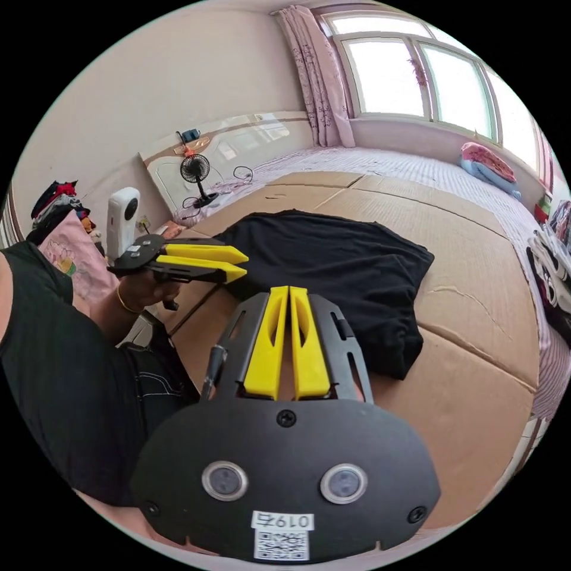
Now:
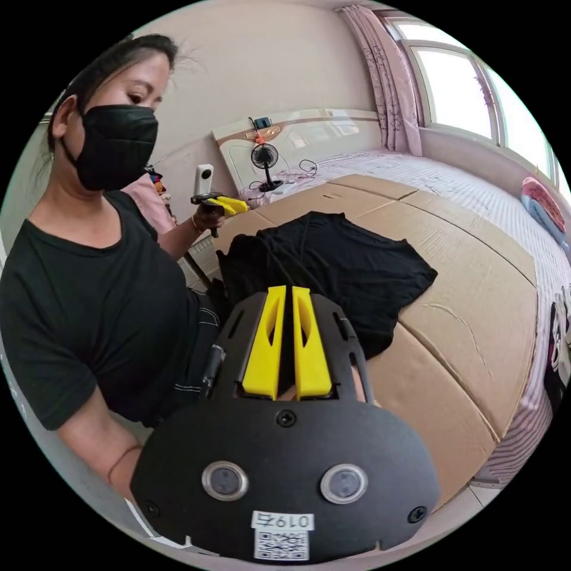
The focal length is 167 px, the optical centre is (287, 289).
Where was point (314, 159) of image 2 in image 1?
[249, 165]
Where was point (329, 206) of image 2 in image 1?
[275, 205]
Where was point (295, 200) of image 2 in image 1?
[236, 207]
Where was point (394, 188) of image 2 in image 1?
[339, 178]
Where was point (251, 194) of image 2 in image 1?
[186, 213]
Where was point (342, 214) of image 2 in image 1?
[295, 210]
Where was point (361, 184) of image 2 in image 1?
[303, 180]
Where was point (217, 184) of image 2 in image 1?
[147, 209]
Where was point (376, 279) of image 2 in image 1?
[367, 275]
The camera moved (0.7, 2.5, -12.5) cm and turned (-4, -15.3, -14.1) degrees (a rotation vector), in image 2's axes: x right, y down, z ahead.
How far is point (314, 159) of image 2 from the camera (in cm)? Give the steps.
Match in image 1: (249, 165)
Lens distortion: too large to triangulate
Depth ≈ 147.7 cm
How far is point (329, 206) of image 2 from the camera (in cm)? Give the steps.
Match in image 1: (275, 205)
Lens distortion: too large to triangulate
Depth ≈ 71.8 cm
